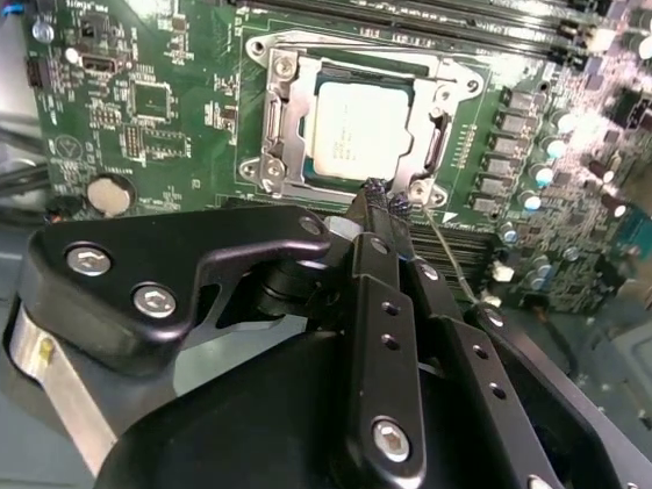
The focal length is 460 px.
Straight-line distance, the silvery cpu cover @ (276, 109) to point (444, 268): 122 millimetres.
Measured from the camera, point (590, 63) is 176 millimetres away.
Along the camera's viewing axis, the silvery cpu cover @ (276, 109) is 202 millimetres out.
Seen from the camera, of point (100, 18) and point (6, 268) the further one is point (6, 268).
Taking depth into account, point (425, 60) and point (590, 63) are 64 millimetres apart.
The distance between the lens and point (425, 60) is 194 millimetres.
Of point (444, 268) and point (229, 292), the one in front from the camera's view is point (229, 292).
